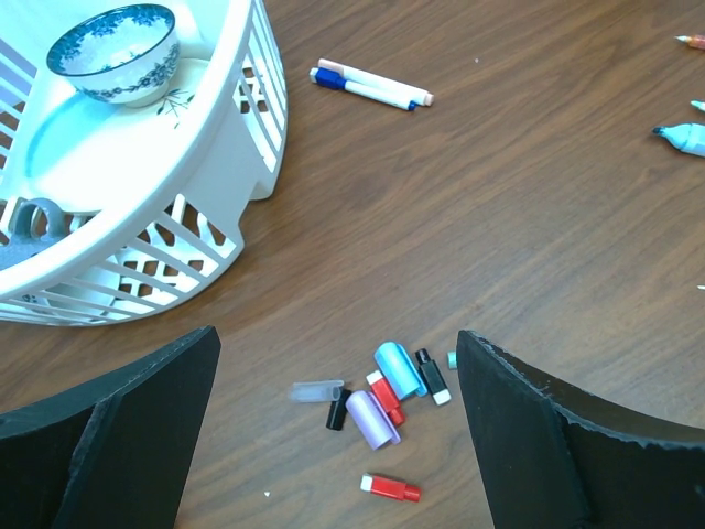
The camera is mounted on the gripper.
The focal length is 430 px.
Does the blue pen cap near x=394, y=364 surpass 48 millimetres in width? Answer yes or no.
No.
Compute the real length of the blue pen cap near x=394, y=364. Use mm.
39 millimetres.
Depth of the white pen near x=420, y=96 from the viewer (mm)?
391 millimetres.
